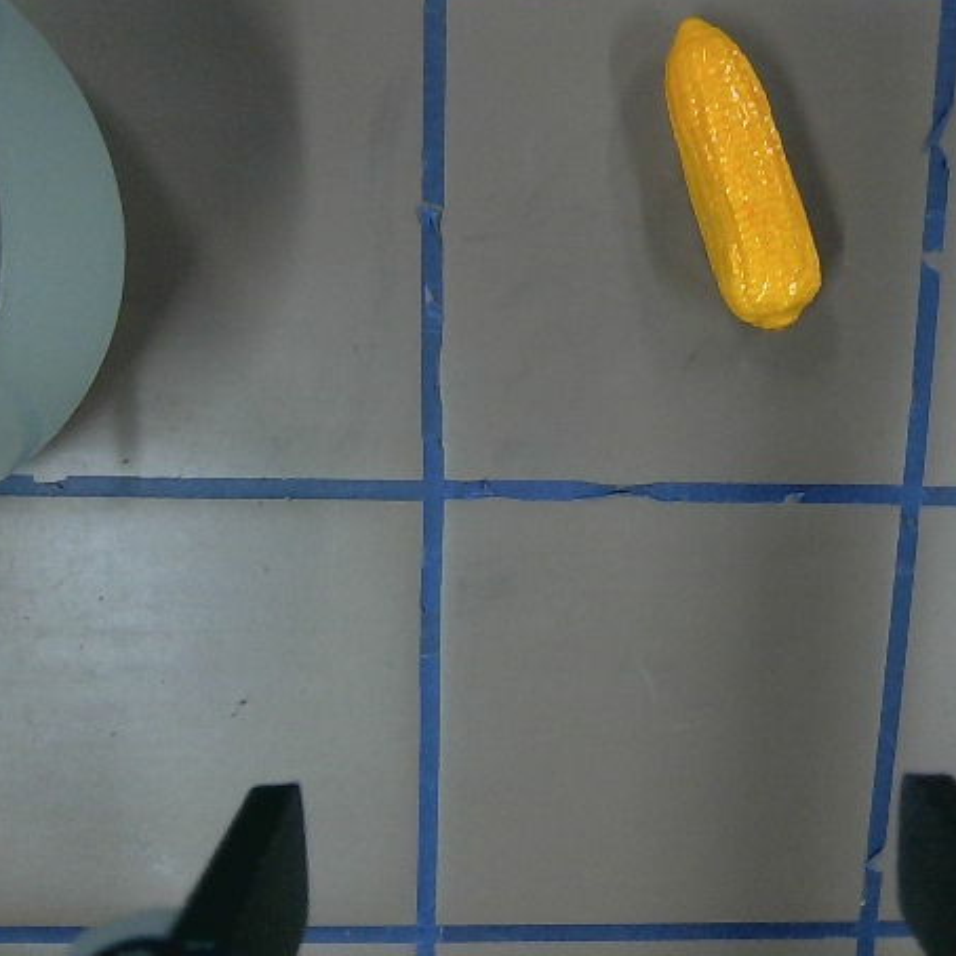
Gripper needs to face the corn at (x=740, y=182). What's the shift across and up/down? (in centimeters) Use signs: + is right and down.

8.0, -14.9

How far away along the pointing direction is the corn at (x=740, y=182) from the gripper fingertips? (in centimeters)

27.1

